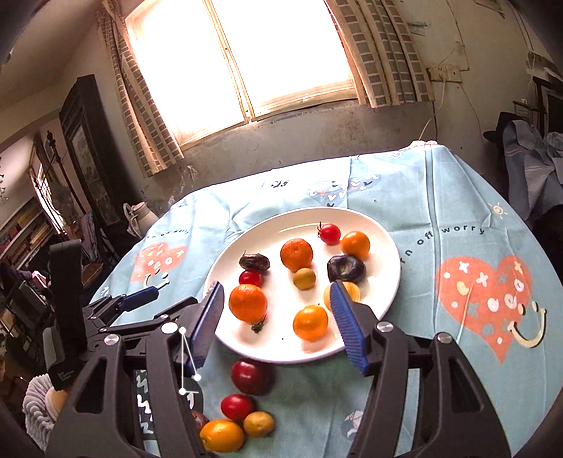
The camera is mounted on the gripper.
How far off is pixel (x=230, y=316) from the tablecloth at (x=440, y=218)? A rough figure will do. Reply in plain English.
Taking depth into account, the tablecloth at (x=440, y=218) and pixel (x=230, y=316) are 332 mm apart.
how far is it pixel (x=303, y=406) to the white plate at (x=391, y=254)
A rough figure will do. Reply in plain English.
The vector from pixel (x=303, y=406) to the white plate at (x=391, y=254) has a length of 194 mm.
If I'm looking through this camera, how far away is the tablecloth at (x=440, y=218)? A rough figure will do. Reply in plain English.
In camera coordinates, the tablecloth at (x=440, y=218) has a depth of 260 mm.
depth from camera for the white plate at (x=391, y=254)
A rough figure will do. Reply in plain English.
The camera sees the white plate at (x=391, y=254) at a depth of 235 mm.
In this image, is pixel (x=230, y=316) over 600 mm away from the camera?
nope
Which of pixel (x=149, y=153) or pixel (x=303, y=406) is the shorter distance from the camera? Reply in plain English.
Looking at pixel (x=149, y=153) and pixel (x=303, y=406), what sits nearer the lens is pixel (x=303, y=406).
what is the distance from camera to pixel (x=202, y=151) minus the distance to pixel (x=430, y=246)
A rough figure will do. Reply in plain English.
Measured from the camera, pixel (x=202, y=151) sits behind pixel (x=430, y=246) by 925 mm.
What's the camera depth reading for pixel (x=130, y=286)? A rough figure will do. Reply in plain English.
Relative to the camera, pixel (x=130, y=286) sits at a depth of 371 mm.
